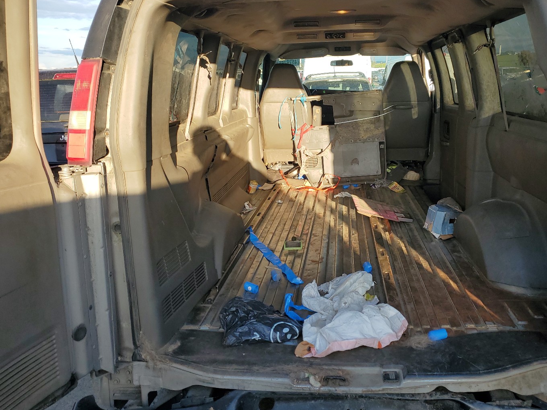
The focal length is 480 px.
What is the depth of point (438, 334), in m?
1.846
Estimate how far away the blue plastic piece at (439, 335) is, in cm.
186.7
